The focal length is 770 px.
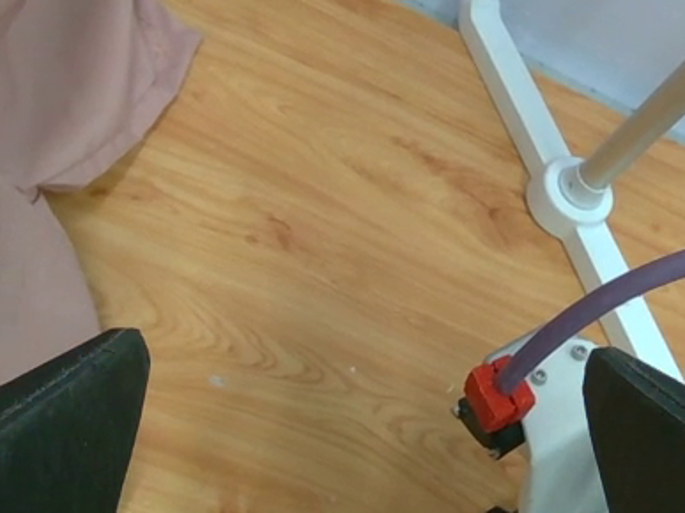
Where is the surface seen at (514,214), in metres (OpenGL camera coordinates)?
(0.125, 0.030, -0.553)

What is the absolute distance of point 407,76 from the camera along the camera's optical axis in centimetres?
58.1

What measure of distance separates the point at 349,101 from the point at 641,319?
25.6 cm

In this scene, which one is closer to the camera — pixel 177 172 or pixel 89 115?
pixel 89 115

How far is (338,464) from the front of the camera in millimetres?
436

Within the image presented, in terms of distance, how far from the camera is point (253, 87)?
0.533 meters

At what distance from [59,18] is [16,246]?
0.184 metres

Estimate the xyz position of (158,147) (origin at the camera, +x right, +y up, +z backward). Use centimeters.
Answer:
(-11.7, 6.9, -49.0)

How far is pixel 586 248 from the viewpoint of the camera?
0.534 m

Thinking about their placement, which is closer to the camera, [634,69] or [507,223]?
[507,223]

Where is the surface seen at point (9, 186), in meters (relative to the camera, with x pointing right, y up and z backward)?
(-0.161, 0.034, -0.374)

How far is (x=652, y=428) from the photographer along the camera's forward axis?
4.36 inches

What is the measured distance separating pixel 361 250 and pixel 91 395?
383mm

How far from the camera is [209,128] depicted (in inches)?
20.01

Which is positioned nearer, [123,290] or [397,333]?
[123,290]

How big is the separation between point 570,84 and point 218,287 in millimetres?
357

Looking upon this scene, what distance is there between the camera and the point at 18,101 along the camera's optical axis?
1.418ft

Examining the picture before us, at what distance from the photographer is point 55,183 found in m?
0.405

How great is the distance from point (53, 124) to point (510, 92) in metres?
0.329

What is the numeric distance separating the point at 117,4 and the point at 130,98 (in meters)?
0.060

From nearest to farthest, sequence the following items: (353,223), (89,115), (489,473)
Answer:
1. (89,115)
2. (489,473)
3. (353,223)

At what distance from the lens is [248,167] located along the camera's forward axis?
0.504 meters

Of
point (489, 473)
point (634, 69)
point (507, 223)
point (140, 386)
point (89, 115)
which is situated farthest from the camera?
point (634, 69)
